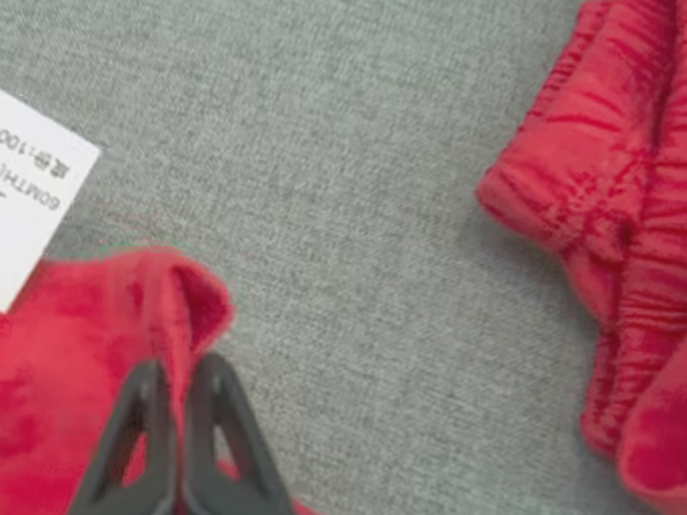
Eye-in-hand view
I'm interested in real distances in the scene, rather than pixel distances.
[INFO] dist the point at <75, 25> to the point at <286, 80>: 4.7 cm
[INFO] dist the point at <118, 30> to the point at <351, 269>: 7.3 cm
[INFO] dist the point at <609, 250> to the point at <622, 129>: 1.9 cm
[INFO] the point at <286, 80> depth estimate: 17.3 cm
[INFO] the point at <75, 25> observed depth: 17.0 cm
[INFO] distance from camera to the point at <622, 129>: 14.3 cm
